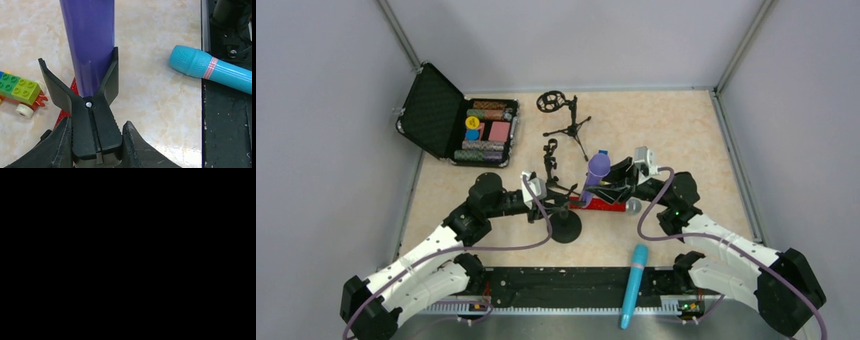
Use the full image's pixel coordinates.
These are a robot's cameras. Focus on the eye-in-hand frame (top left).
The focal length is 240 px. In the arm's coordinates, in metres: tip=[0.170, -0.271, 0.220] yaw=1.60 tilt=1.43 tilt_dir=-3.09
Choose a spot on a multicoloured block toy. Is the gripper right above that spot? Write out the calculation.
Multicoloured block toy: pixel (6, 87)
Spot straight below the gripper: (97, 126)
Gap right in the image: about -0.162 m
Gap up in the image: about 0.145 m
Image right, in the arm's axes = (cos(yaw), sin(yaw)) = (cos(1.60), sin(1.60)) = (-0.029, 1.000)
Image up, in the arm's axes = (-sin(yaw), cos(yaw)) = (-1.000, -0.029)
Move = gap right * image right + gap up * image up = -0.162 * (-0.029, 1.000) + 0.145 * (-1.000, -0.029) = (-0.140, -0.166) m
Goal = tip + move = (0.170, -0.271) + (-0.140, -0.166) = (0.030, -0.437) m
Distance to move = sqrt((-0.140)^2 + (-0.166)^2) = 0.217 m
Lined up (within 0.02 m)? 0.217 >= 0.02, so no
